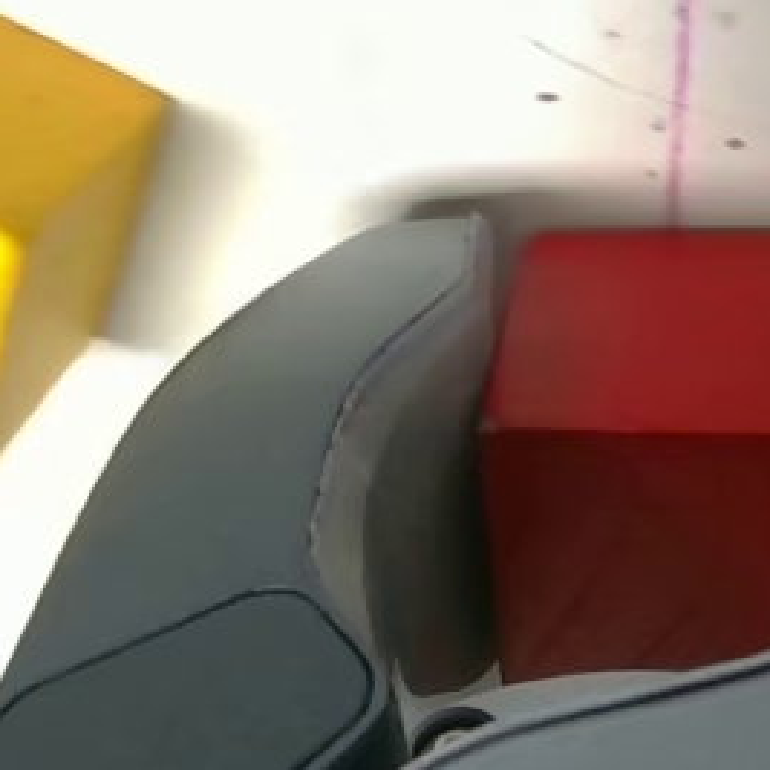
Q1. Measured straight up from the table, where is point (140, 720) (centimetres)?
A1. 8.7

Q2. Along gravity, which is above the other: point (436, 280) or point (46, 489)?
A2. point (436, 280)

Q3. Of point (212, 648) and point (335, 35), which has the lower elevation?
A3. point (335, 35)

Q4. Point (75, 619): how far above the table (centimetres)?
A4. 7.9

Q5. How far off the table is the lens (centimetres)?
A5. 13.0

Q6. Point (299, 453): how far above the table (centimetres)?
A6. 6.3

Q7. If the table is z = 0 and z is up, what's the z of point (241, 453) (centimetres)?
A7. 6.3

